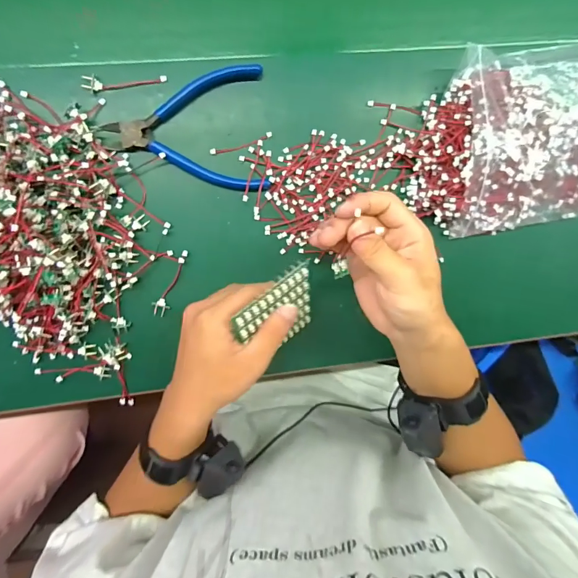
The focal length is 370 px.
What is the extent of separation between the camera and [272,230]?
354mm

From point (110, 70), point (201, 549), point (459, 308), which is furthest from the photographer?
point (459, 308)

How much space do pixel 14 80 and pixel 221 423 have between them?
1.287 ft

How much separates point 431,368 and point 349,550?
0.500 feet

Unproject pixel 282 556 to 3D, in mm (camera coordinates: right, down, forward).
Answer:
(-4, 183, 255)

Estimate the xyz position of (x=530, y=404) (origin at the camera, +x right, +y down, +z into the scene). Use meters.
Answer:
(0.461, 0.221, 0.713)

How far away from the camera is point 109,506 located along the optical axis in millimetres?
361

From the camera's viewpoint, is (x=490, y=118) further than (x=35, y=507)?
No

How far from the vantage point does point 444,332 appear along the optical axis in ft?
0.966

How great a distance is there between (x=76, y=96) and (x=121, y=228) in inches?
4.47

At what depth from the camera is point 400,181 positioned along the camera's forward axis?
362 mm

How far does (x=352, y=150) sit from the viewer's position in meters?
0.345

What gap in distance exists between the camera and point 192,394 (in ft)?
0.983

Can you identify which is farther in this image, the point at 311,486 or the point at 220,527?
the point at 311,486

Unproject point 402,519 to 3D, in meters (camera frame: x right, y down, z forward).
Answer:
(0.086, 0.174, 0.282)

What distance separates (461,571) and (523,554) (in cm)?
6.2

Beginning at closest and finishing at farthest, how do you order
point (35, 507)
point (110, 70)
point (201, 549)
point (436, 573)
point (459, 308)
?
point (436, 573) < point (201, 549) < point (110, 70) < point (459, 308) < point (35, 507)

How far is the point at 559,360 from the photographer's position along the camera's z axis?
2.844ft

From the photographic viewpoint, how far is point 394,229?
0.284 metres

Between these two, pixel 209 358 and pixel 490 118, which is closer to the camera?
pixel 209 358

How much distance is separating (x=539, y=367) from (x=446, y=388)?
522 millimetres

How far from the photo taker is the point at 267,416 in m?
0.492

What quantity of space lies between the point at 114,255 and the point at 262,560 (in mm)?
265
